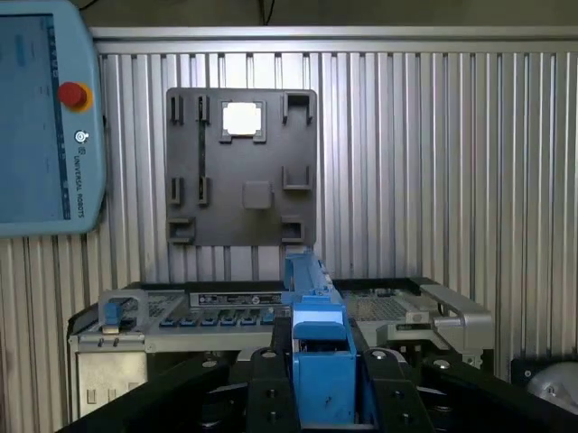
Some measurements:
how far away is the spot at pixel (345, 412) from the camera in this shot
11 cm

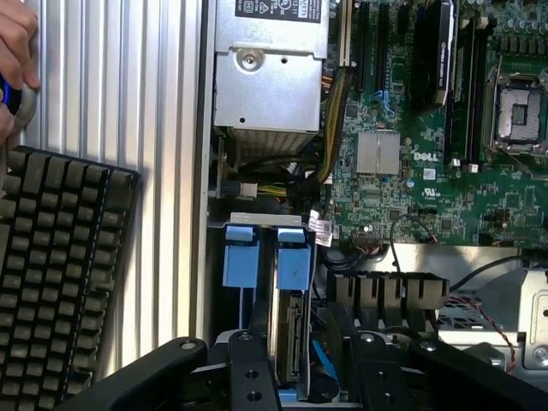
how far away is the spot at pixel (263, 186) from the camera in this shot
28 cm

